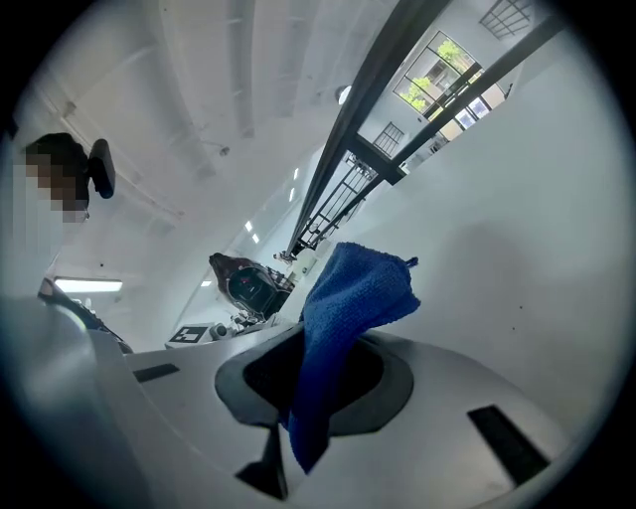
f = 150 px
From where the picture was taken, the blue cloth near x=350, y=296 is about 8 cm away.
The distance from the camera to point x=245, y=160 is 318 cm.
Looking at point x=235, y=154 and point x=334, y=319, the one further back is point x=235, y=154.
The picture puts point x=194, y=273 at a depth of 291 cm.
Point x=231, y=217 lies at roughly 325 cm from the camera.
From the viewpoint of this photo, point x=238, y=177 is 317 cm away.
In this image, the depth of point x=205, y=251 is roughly 303 cm.
